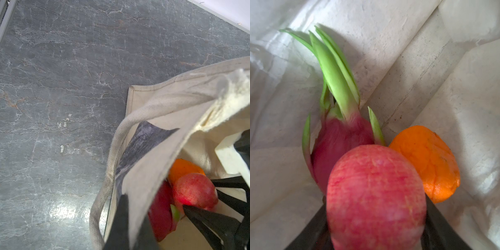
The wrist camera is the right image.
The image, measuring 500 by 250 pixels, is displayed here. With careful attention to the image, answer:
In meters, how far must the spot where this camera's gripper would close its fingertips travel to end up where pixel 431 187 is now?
0.053

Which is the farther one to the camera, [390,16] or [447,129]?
[447,129]

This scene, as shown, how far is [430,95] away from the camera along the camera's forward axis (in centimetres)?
18.2

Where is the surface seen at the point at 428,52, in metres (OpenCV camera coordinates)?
(0.069, -0.088, 0.177)

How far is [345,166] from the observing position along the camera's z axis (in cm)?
7.5

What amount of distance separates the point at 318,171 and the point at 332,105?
63mm

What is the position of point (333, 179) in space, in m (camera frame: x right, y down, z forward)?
(-0.021, 0.026, 0.074)

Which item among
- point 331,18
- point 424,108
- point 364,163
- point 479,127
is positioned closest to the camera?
point 364,163

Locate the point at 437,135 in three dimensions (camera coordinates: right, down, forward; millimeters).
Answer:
(65, 10, 146)

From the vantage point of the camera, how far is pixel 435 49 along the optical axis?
0.571 ft

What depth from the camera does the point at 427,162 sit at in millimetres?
122

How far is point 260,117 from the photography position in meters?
0.122

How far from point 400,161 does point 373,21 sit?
0.353 ft

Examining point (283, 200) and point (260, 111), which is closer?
point (260, 111)

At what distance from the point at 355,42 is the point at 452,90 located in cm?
11.9

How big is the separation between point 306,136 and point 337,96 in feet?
0.172

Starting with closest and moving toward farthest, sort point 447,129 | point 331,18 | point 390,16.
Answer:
point 331,18 → point 390,16 → point 447,129

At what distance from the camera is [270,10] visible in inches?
3.00

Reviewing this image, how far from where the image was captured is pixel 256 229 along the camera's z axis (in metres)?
0.152

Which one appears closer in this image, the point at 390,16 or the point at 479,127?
the point at 390,16

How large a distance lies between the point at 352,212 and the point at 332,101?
0.092 meters

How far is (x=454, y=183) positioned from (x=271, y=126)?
0.176 metres

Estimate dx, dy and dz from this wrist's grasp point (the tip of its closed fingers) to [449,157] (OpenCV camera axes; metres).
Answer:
(0.071, -0.018, 0.039)

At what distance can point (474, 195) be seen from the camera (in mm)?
138

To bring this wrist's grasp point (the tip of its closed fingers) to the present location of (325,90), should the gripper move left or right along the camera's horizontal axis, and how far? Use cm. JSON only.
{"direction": "left", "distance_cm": 4.2}

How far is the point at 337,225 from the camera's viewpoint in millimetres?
66

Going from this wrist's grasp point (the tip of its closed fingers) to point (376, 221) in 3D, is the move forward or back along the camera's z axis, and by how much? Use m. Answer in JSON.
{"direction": "back", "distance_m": 0.033}
